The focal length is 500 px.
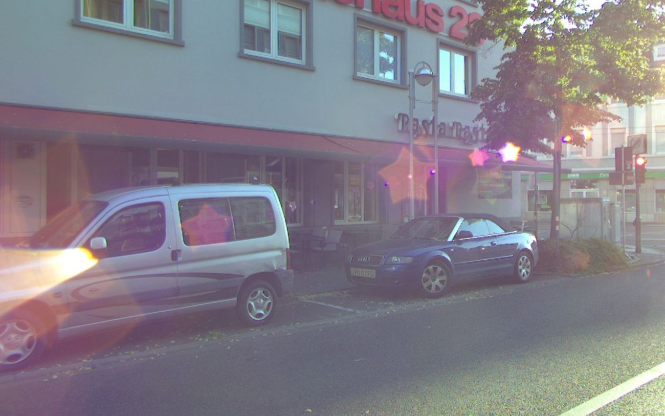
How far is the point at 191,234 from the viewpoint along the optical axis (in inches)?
275

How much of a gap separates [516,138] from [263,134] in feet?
22.2

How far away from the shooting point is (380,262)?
27.0ft

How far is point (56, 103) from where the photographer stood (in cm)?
898

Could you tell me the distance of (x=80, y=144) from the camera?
9155 mm

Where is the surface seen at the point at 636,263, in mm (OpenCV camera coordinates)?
(7517, 1311, 12480)

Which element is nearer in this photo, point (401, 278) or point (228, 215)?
point (228, 215)

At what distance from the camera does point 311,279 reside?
9.84 m

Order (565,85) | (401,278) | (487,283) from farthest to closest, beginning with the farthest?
1. (565,85)
2. (487,283)
3. (401,278)

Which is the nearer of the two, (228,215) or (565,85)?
(228,215)

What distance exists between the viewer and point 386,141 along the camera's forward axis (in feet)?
44.8

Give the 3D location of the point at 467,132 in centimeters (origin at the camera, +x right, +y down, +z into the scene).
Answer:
(440, -238, 1640)

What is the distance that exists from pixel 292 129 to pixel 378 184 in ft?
10.5

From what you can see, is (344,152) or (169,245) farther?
(344,152)

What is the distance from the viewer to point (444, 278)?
8468mm

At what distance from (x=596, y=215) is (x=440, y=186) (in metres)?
4.38

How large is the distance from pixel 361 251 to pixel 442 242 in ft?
4.57

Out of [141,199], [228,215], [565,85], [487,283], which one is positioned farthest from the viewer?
[565,85]

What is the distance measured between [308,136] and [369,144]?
1.73 m

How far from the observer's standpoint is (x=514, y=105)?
517 inches

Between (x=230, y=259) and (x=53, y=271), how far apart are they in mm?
1928

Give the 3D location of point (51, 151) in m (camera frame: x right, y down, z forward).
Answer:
(-7.50, -1.46, 13.44)

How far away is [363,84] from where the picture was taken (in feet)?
44.5
